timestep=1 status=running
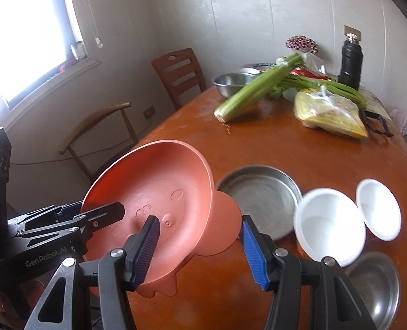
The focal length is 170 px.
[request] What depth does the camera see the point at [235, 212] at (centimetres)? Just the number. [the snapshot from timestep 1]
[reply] 11.4
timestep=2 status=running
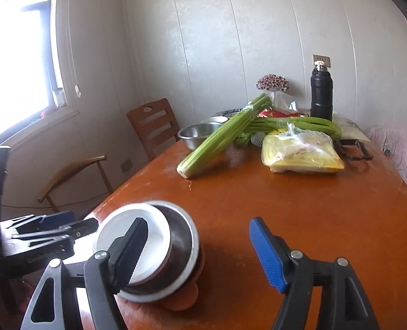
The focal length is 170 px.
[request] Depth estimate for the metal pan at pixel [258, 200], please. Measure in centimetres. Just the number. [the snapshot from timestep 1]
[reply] 26.4
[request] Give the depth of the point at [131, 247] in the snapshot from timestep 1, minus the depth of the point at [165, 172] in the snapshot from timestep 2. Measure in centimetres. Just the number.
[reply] -41.2
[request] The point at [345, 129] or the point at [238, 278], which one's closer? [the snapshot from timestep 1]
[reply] point at [238, 278]
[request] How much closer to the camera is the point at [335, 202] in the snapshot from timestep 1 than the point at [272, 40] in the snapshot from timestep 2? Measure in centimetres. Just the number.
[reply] 62.4
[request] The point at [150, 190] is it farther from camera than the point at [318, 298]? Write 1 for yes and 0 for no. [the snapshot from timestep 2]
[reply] 1
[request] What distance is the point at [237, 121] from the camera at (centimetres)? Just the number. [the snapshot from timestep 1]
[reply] 44.5
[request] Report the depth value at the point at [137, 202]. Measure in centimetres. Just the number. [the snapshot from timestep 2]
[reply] 38.5
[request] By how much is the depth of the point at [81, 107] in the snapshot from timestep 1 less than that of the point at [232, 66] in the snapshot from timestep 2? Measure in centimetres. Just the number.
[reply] 23.5
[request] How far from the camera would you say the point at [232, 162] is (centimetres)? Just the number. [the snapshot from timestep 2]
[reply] 48.3
